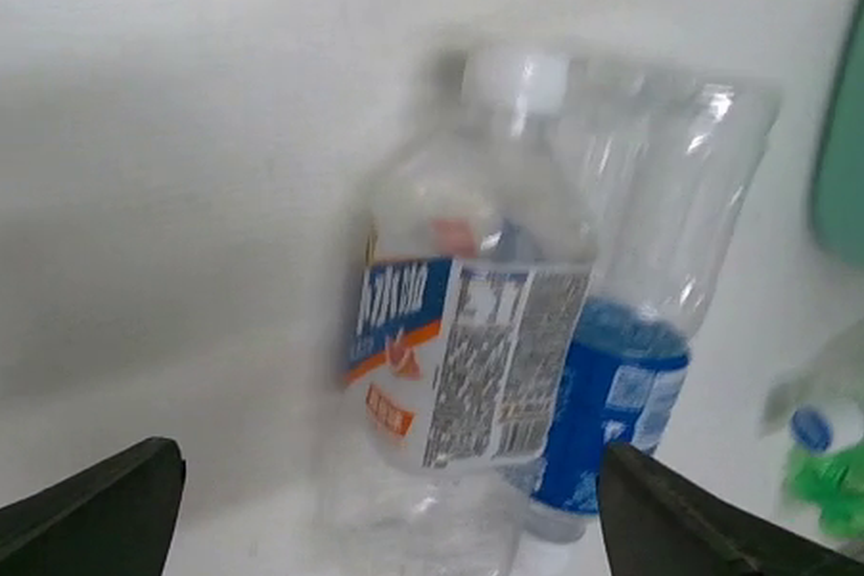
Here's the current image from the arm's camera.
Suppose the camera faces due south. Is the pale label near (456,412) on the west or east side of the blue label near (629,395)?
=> east
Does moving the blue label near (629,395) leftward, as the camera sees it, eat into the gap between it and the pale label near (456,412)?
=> yes
